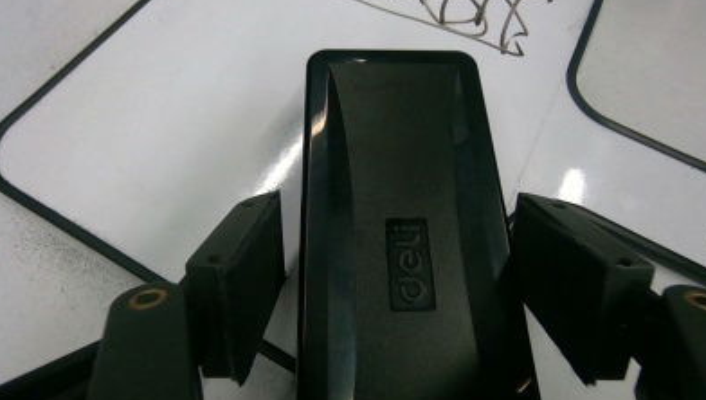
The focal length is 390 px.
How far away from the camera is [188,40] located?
0.148 meters

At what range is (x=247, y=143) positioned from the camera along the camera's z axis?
0.432ft

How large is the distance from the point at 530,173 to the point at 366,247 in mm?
78

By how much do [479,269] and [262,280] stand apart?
4.4 centimetres

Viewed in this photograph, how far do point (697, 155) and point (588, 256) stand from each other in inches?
4.58

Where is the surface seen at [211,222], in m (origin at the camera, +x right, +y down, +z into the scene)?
(-0.043, 0.007, 0.121)

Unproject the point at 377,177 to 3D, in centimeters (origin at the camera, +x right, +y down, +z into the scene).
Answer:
(0.5, -0.5, 8.6)

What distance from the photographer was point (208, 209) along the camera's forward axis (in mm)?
123

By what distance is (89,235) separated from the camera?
4.68 inches

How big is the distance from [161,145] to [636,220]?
15.8cm

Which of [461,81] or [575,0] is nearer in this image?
[461,81]

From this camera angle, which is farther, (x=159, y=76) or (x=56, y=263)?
(x=159, y=76)

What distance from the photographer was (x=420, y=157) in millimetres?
89

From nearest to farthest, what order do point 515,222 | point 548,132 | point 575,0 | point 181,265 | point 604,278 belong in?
1. point 604,278
2. point 515,222
3. point 181,265
4. point 548,132
5. point 575,0

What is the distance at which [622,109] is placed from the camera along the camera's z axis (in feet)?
0.477

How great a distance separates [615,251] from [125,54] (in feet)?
0.538

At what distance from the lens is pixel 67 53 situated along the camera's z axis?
149 mm

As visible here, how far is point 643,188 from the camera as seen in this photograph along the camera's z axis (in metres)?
0.129

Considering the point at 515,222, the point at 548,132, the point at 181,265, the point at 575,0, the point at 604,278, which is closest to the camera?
the point at 604,278

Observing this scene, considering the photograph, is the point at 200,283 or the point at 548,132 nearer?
the point at 200,283

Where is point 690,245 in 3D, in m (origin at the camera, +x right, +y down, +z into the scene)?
(0.108, 0.015, 0.121)

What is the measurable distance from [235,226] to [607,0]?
0.190 meters

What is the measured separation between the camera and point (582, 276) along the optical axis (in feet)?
0.215
